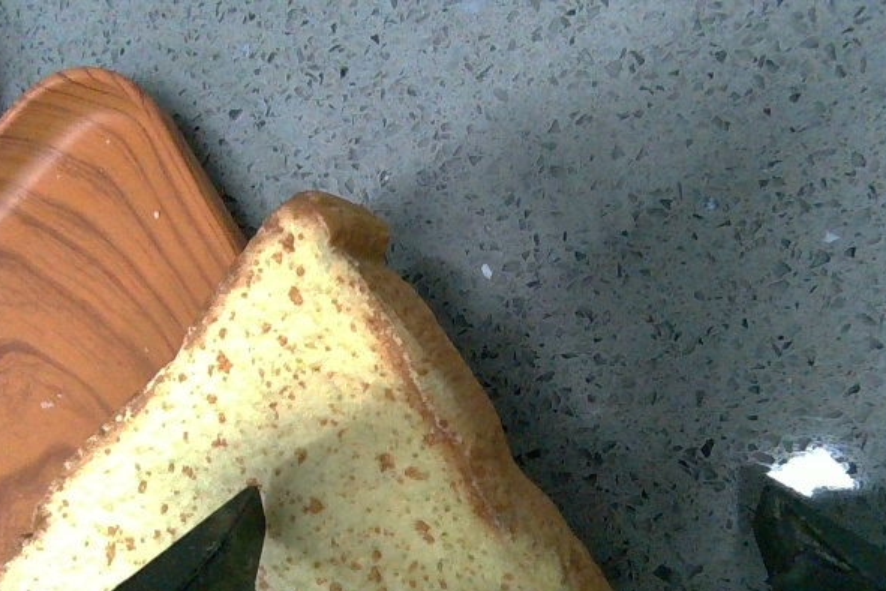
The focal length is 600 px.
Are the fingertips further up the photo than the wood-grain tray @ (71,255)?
No.
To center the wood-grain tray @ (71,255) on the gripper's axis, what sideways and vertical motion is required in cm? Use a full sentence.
For the TCP to aim directly at the wood-grain tray @ (71,255), the required in-plane correction is 11.0 cm left and 1.6 cm up.
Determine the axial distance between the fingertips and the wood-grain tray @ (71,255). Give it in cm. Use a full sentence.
Along where the gripper points, the separation between its tips and the wood-grain tray @ (71,255) is 7.7 cm.
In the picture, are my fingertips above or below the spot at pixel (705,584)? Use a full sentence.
In the picture, the fingertips are above the spot at pixel (705,584).
